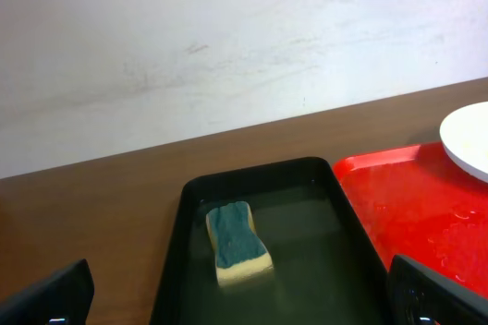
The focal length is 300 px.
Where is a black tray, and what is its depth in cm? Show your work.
Pixel: (324, 294)
Endpoints: (169, 246), (371, 244)
Size in the image = sqrt((371 - 169)^2 + (246 - 244)^2) = 202 px
True size ≈ 19.3 cm
Depth = focal length * true size / size in the image = 300 * 19.3 / 202 = 28.7 cm
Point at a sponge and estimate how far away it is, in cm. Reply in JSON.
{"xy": [242, 255], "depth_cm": 28.5}
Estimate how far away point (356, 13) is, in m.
0.531
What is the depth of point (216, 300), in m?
0.279
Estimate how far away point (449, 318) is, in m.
0.068
